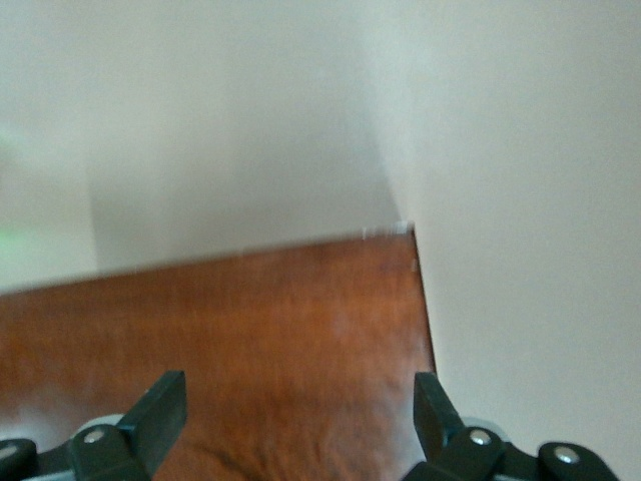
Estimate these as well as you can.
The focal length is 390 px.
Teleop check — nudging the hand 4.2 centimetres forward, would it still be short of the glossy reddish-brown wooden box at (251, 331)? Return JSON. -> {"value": true}
